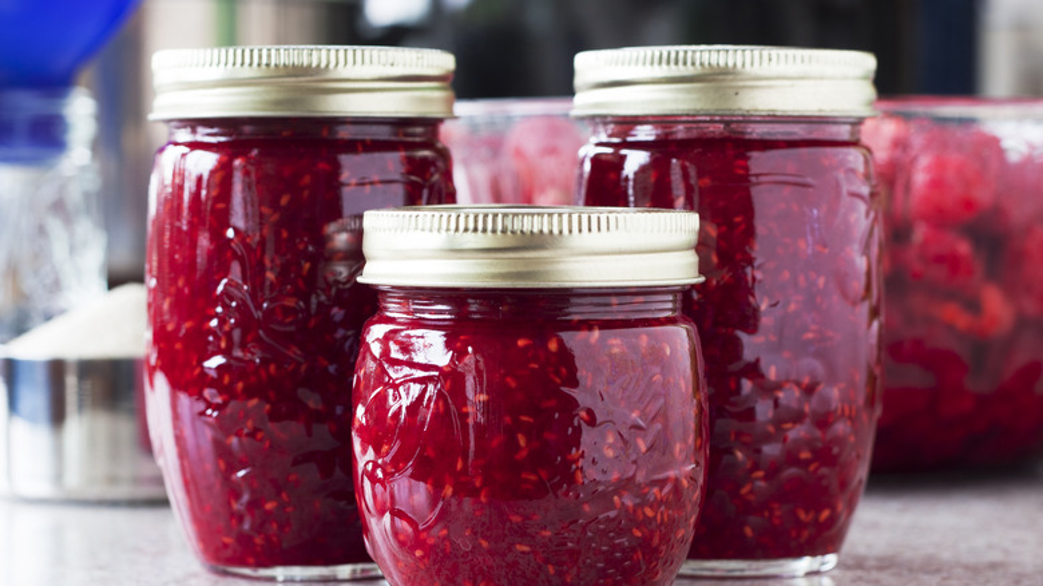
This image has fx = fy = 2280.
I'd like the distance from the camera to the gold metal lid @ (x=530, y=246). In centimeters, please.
48.5 cm

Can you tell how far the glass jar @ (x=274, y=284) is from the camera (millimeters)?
529 mm

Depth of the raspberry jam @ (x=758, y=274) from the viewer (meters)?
0.536 m

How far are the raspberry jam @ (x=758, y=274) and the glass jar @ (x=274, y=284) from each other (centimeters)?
11.3 cm

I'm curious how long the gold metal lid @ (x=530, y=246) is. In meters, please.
0.071 m

